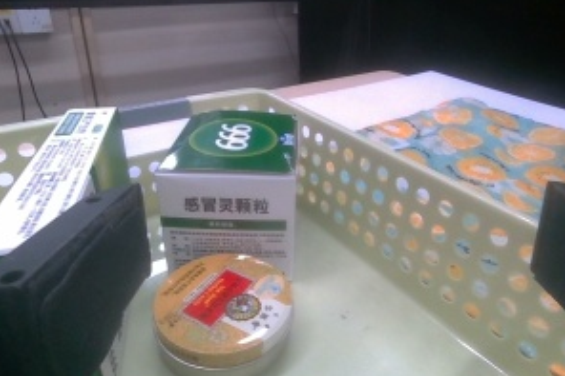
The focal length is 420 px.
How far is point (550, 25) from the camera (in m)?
0.822
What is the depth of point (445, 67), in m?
1.118
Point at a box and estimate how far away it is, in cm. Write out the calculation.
Location: (224, 172)
Opposite edges: (159, 193), (294, 193)
Size in pixels = 294 − 159 = 135 px
Actual size ≈ 7.4 cm
Depth = focal length × actual size ÷ size in pixels = 420 × 7.4 ÷ 135 = 23.0 cm
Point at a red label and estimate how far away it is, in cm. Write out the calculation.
Location: (205, 310)
Opposite edges: (196, 319), (241, 274)
Size in pixels = √((241 − 196)² + (319 − 274)²) = 64 px
Actual size ≈ 3.3 cm
Depth = focal length × actual size ÷ size in pixels = 420 × 3.3 ÷ 64 = 21.7 cm
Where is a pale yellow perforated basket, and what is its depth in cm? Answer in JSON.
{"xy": [430, 321], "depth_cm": 23.6}
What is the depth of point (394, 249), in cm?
25.3
